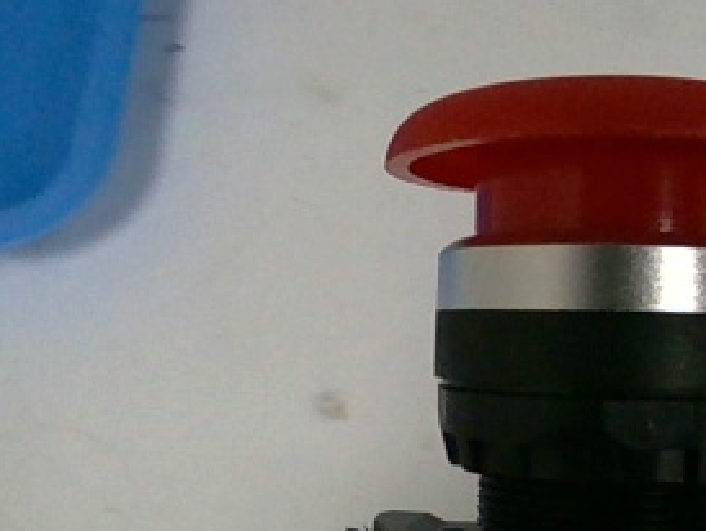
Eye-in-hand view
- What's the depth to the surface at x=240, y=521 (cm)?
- About 29.6 centimetres from the camera.
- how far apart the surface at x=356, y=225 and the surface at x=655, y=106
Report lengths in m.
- Just about 0.272 metres.
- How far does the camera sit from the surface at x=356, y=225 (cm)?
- 34.5 centimetres or so.
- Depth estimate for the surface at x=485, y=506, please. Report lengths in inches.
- 3.2 inches, roughly.
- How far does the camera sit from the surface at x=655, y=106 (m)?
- It's about 0.074 metres away.
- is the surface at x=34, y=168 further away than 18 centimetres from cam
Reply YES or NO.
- YES.
